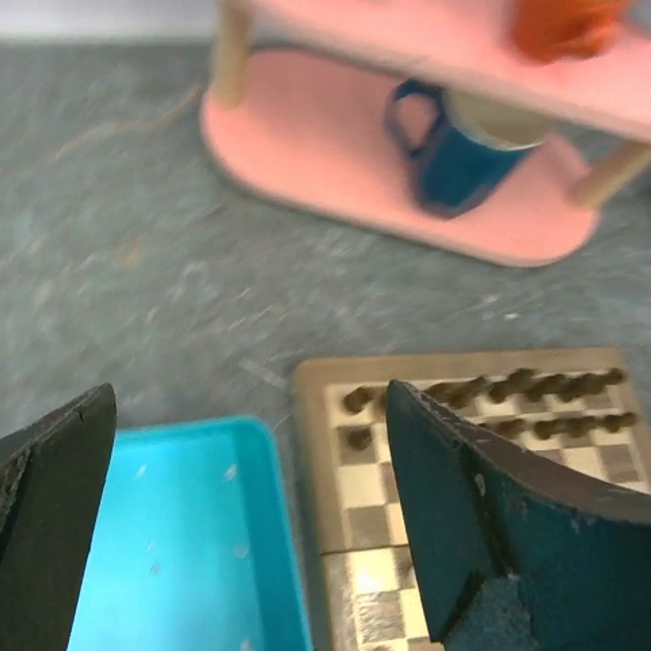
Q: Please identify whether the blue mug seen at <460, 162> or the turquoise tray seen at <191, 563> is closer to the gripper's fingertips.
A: The turquoise tray.
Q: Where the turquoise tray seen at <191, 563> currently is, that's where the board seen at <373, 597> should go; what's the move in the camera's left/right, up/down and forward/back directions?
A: Left by 0.126 m, up by 0.017 m, forward by 0.016 m.
